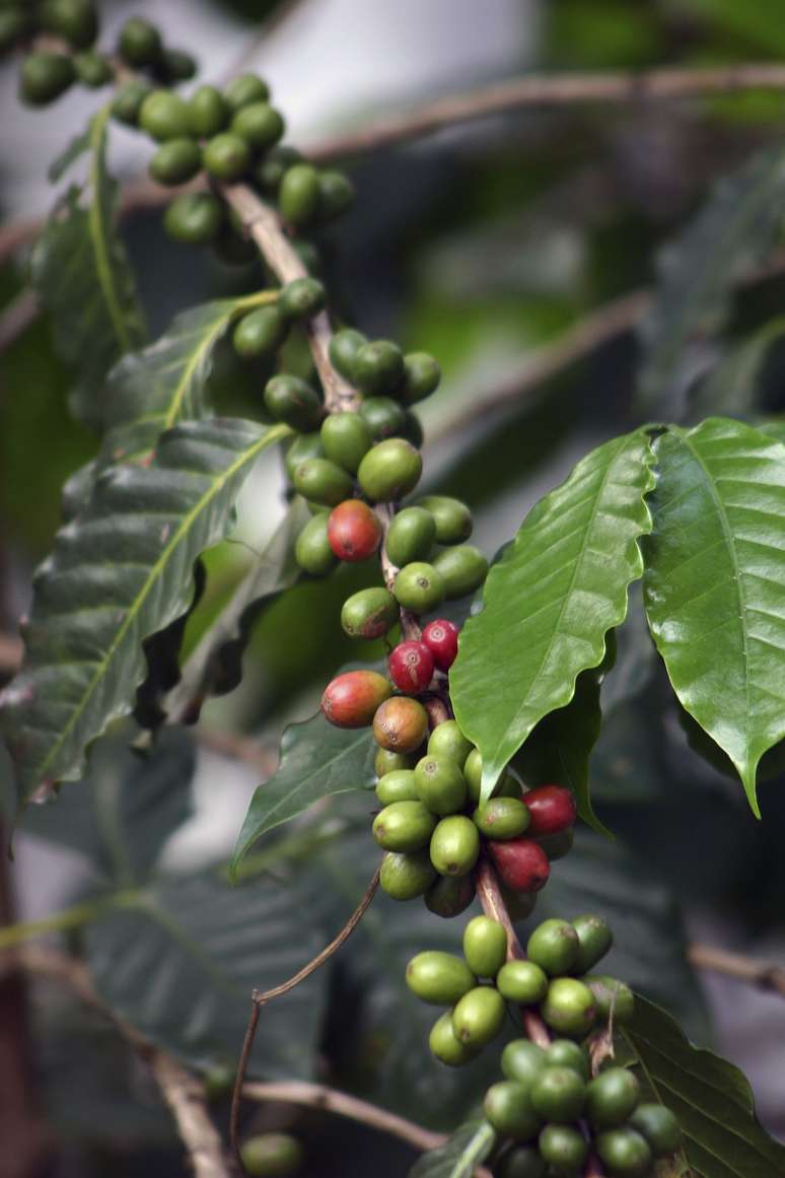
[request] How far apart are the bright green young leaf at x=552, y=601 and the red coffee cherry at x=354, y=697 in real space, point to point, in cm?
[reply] Just about 4.7cm.
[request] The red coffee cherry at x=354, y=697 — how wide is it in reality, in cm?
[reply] Something like 1.2cm.
